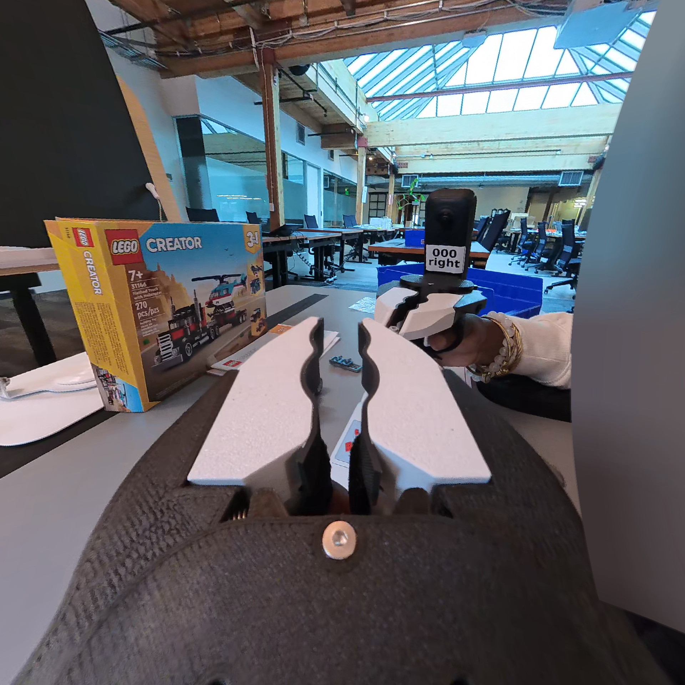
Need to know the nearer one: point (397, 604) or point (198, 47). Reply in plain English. It's point (397, 604).
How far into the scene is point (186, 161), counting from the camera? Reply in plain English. Around 498.5 centimetres.
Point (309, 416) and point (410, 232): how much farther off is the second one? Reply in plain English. Just about 194.9 centimetres.
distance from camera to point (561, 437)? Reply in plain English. It's 29.1 centimetres away.
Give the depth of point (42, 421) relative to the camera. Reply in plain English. 28.8 centimetres, roughly.
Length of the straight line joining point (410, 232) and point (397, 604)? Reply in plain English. That's roughly 219.6 centimetres.
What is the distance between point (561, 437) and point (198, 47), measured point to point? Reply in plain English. The distance is about 615.0 centimetres.
